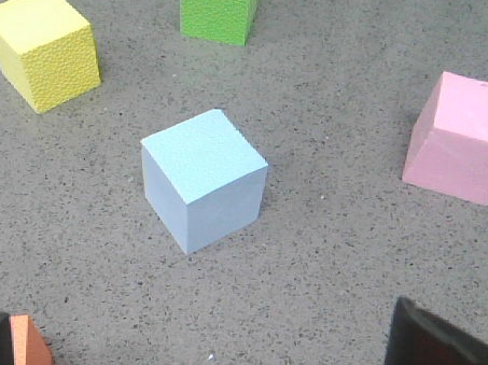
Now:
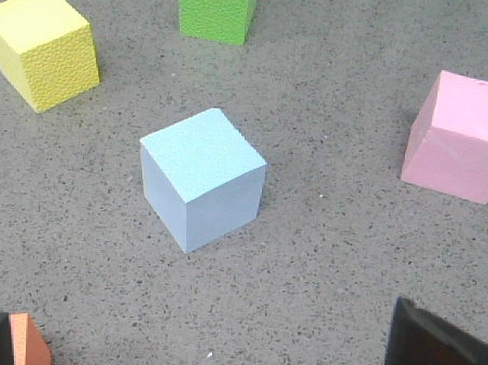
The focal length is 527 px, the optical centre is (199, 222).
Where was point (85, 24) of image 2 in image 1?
[86, 24]
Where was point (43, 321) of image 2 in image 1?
[43, 322]
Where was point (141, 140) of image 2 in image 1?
[142, 141]
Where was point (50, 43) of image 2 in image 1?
[50, 44]
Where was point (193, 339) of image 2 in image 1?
[194, 341]
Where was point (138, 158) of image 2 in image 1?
[139, 159]
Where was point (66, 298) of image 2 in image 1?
[66, 300]
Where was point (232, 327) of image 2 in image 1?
[233, 329]
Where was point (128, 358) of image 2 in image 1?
[129, 360]
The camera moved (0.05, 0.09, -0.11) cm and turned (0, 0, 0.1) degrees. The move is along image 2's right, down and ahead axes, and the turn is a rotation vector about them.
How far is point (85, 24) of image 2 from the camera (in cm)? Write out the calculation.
In image 1: (86, 24)
Lens distortion: small
With the camera's turn undone = (86, 24) rotated by (0, 0, -0.1) degrees = (86, 24)
Shift in x = 86 − 85 = 1 px, too small to triangulate
Depth ≈ 39.8 cm
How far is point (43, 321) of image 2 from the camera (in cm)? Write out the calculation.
In image 1: (43, 322)
Lens distortion: small
With the camera's turn undone = (43, 322) rotated by (0, 0, -0.1) degrees = (43, 322)
Shift in y = 322 − 321 = 1 px, too small to triangulate
Depth ≈ 33.0 cm
